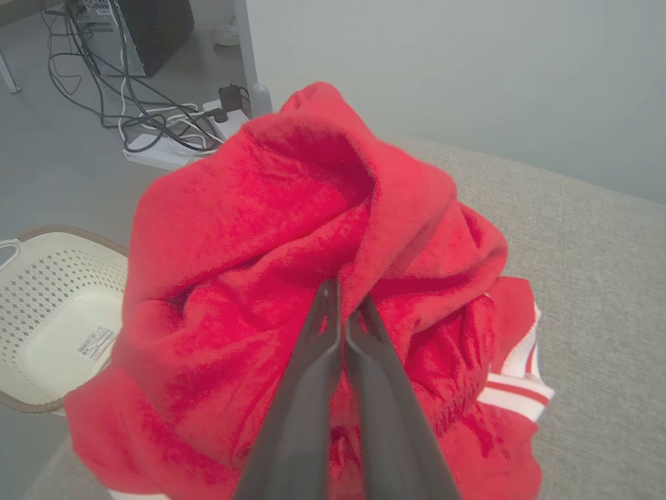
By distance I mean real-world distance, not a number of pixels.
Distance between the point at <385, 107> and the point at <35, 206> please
I'd say 86.2 cm.
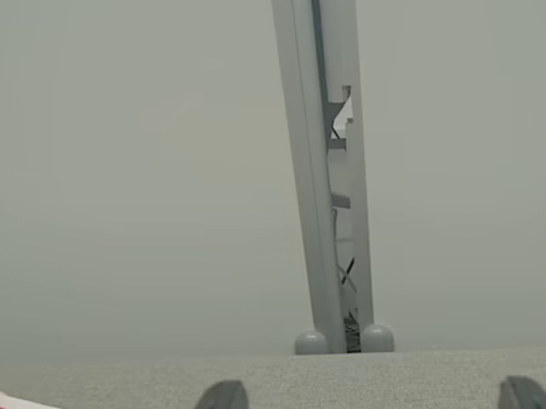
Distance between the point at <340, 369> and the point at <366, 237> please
I'd say 30.5 cm.
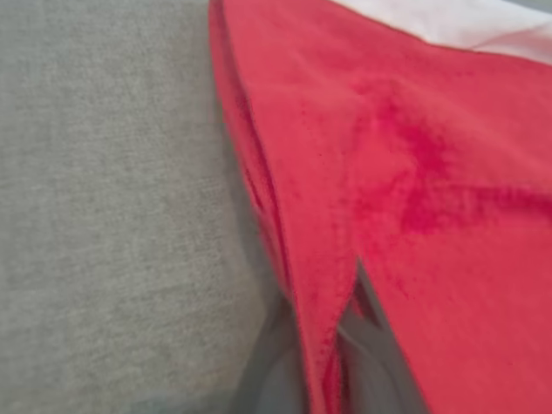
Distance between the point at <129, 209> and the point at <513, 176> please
I'd say 10.3 cm.
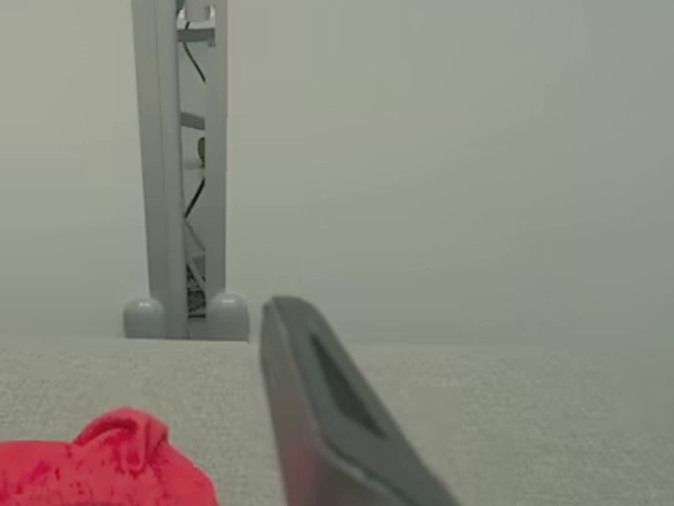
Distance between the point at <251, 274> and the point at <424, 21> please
I'd say 25.5 cm.
